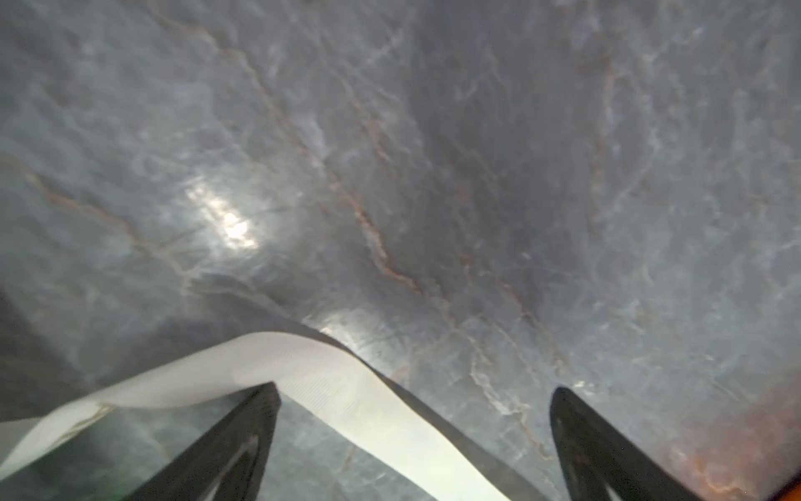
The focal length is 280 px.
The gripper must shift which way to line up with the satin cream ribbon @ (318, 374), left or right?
left

